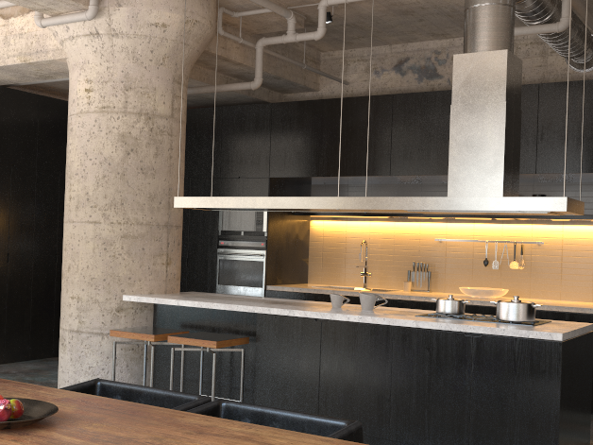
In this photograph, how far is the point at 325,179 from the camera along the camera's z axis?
945 cm

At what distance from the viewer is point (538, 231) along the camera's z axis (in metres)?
9.05

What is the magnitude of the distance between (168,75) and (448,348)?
3447 millimetres

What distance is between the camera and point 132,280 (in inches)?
279

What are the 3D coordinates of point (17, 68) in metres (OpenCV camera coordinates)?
(-2.68, -1.48, 7.87)

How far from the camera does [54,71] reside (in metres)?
7.98

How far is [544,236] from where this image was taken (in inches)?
355

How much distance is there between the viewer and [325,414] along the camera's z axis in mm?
5972

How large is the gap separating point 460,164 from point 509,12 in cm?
108

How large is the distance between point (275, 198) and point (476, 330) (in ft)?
6.15

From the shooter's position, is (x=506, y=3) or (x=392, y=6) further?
(x=392, y=6)

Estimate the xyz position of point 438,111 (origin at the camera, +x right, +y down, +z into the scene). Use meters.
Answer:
(1.41, -1.10, 8.56)

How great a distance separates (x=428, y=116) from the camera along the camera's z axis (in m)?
8.62

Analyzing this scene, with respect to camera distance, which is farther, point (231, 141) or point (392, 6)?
point (231, 141)

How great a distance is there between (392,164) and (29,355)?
4.54 metres

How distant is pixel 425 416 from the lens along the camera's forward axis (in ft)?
18.4

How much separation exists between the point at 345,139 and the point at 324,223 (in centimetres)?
152

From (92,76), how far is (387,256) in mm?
4250

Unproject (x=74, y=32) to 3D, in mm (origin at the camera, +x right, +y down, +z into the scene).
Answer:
(-1909, -1632, 7088)

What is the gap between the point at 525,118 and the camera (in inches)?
321

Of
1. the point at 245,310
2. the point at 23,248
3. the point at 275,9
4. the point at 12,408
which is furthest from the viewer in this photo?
the point at 23,248

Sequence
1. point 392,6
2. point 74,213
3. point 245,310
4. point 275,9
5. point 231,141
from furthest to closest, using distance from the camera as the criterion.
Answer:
point 231,141 > point 392,6 > point 275,9 > point 74,213 > point 245,310

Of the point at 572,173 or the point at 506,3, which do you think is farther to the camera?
the point at 572,173
